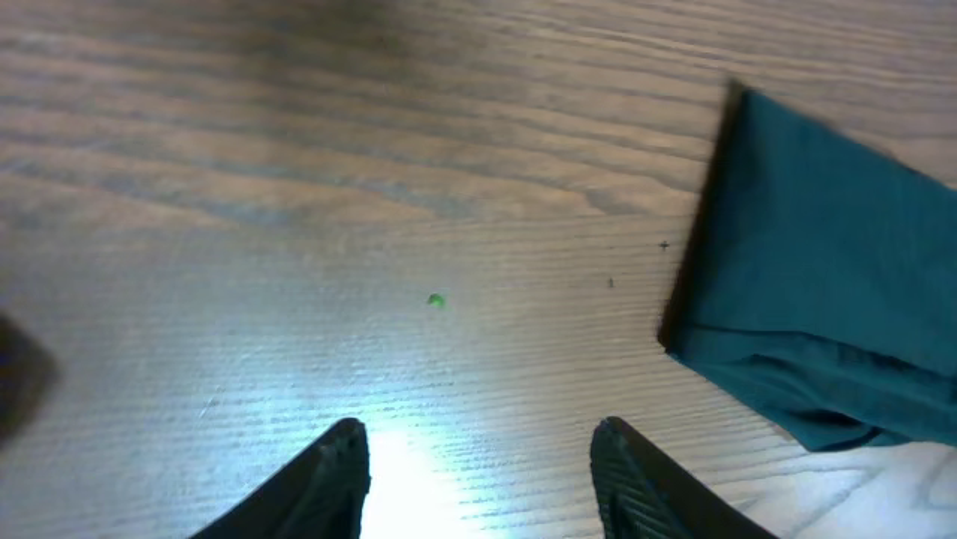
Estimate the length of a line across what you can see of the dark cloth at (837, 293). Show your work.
Actual size ≈ 18.7 cm
Opposite edges: (795, 437), (878, 154)
Size in the image = √((878 - 795)² + (437 - 154)²) = 295 px
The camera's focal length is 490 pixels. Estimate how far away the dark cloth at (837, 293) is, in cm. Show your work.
Depth = focal length × actual size / size in the image = 490 × 18.7 / 295 = 31.1 cm
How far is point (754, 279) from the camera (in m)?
0.273
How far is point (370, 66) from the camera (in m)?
0.212
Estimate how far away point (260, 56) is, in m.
0.199
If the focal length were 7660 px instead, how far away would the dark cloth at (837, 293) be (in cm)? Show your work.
Depth = focal length × actual size / size in the image = 7660 × 18.7 / 295 = 485.6 cm
